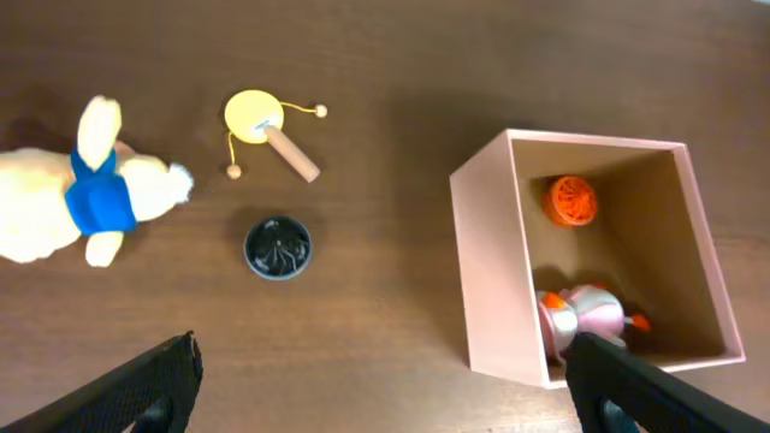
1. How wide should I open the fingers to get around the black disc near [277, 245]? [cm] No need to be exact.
5 cm
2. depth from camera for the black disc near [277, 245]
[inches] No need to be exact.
12 in
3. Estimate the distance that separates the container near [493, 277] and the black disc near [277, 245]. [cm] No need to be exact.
17 cm
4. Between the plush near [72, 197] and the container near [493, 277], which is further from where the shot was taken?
the container
